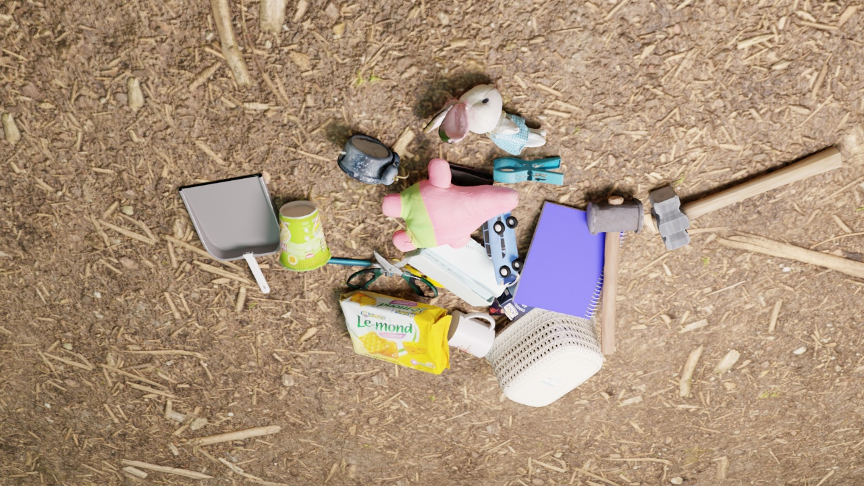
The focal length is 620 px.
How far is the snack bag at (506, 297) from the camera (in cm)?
128.4
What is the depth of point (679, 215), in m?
1.087
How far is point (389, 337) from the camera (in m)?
1.256
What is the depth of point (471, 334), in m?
1.288
